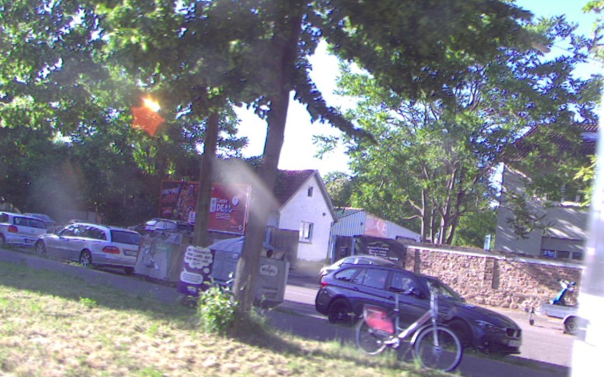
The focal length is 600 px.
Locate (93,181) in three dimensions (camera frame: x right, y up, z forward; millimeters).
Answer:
(-11765, 212, 36530)

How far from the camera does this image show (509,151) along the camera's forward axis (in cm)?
2201

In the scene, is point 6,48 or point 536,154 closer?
point 6,48

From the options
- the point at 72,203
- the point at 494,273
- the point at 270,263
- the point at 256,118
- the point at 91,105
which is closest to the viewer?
the point at 256,118

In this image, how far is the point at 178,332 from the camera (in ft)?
26.5

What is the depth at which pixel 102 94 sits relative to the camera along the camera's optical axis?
8710mm

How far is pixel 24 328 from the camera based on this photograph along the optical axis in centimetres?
728

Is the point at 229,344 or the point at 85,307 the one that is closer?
the point at 229,344

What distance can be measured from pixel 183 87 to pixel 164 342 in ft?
9.66

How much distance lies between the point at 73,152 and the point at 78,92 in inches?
1213

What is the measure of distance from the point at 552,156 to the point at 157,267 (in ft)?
57.1

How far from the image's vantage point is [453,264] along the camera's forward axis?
989 inches

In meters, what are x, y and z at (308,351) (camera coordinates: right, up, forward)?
(0.10, -2.09, 7.85)

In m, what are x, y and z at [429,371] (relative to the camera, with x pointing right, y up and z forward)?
(1.57, -2.17, 7.07)

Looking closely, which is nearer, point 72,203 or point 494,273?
point 494,273

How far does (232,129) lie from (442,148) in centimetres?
1644

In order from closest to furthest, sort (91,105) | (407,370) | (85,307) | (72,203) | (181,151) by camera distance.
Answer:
(407,370) → (85,307) → (91,105) → (181,151) → (72,203)

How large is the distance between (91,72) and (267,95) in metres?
3.44

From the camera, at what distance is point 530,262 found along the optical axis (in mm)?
22857

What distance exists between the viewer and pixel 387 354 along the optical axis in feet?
24.7

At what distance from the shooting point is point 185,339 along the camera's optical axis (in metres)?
7.74

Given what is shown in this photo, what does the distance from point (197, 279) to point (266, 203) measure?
3258 mm

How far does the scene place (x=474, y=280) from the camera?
24389mm
